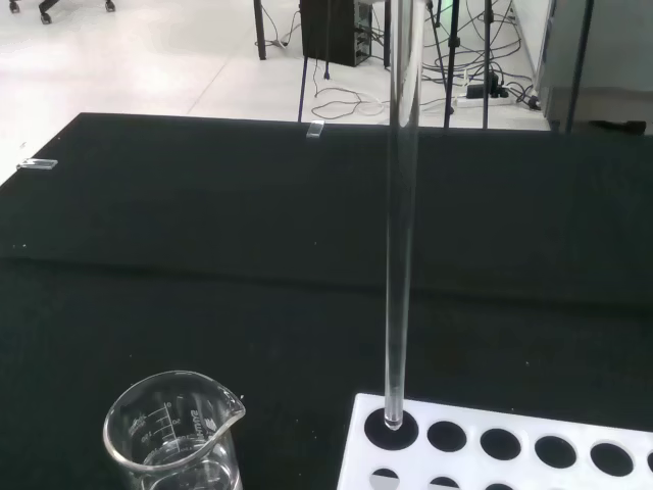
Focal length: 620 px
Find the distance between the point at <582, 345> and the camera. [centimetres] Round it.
about 51 centimetres

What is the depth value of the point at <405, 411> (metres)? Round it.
about 0.37 metres

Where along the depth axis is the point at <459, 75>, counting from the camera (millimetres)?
about 2700 millimetres

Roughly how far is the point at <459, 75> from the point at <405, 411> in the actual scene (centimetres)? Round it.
about 253 centimetres

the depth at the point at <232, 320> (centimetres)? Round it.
about 55 centimetres

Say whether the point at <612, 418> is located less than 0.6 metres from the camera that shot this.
yep

